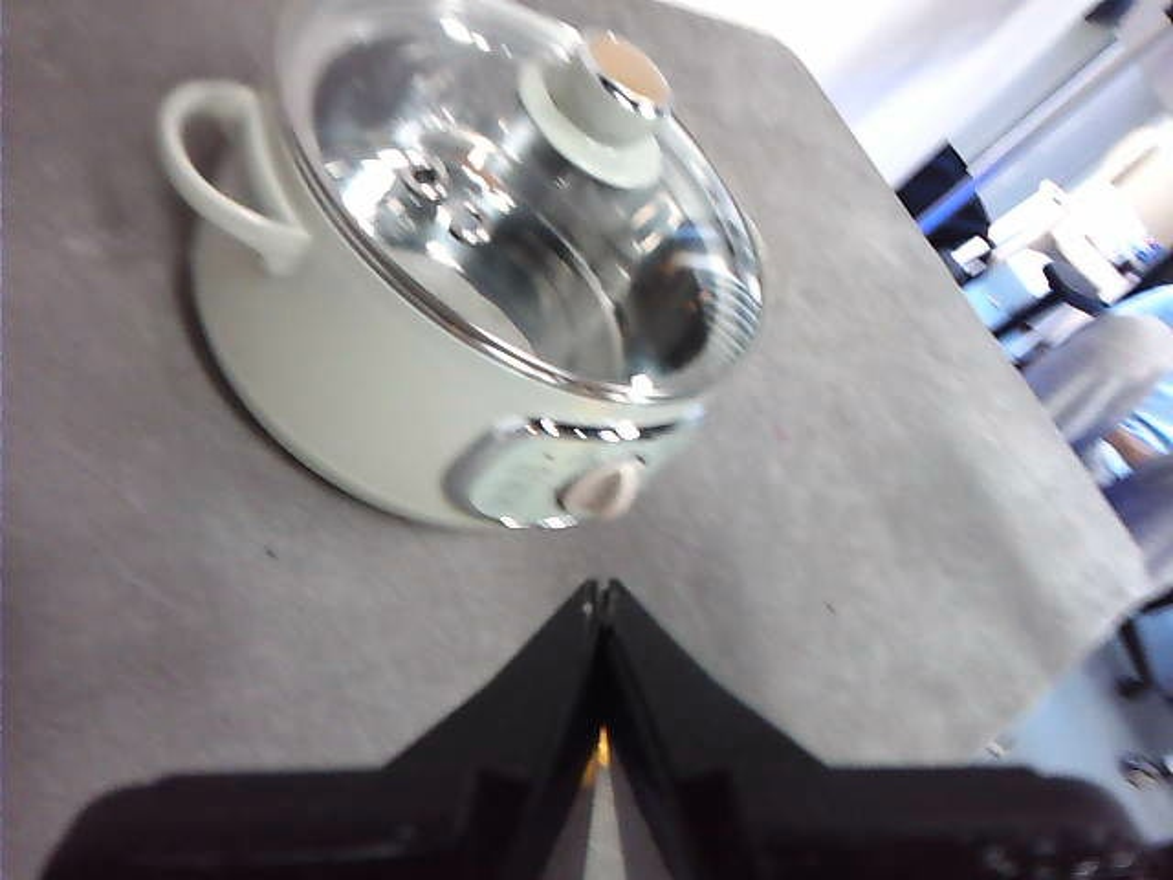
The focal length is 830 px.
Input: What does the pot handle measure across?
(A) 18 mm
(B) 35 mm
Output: B
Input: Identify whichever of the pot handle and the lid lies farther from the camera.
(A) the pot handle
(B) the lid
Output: B
